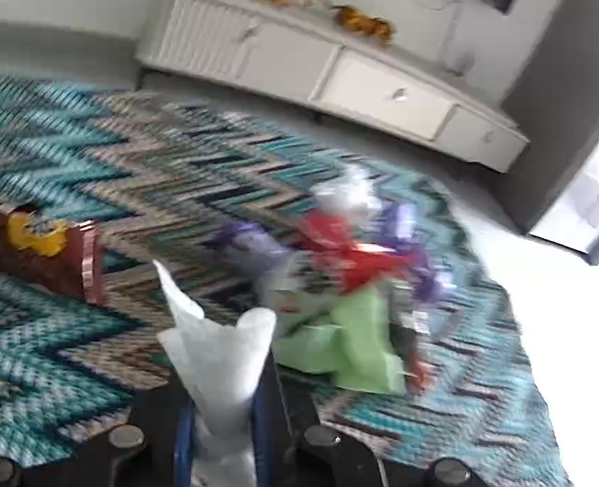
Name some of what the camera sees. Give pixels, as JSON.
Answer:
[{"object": "white crumpled tissue", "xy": [220, 365]}]

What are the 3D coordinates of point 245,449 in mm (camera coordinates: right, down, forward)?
(-12, 51, 97)

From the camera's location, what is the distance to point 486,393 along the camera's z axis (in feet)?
0.949

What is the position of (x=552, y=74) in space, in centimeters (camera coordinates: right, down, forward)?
(134.2, -84.1, 179.9)

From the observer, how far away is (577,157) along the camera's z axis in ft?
5.522

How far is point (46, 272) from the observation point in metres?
0.182

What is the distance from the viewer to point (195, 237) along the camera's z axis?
0.269 metres

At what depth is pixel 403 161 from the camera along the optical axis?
5.885 ft

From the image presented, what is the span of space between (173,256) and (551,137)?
213.2cm

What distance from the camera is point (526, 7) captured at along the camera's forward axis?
1.676m

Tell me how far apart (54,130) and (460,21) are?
1928 millimetres

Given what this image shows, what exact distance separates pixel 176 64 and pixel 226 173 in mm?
1092

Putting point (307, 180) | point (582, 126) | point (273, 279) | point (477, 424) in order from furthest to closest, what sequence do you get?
point (582, 126), point (307, 180), point (477, 424), point (273, 279)

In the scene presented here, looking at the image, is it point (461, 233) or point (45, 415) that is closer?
point (45, 415)

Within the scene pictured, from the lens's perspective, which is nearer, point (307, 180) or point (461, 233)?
point (307, 180)

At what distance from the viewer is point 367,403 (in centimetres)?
23.8

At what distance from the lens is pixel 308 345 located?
20.6 cm

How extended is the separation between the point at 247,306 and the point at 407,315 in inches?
4.05
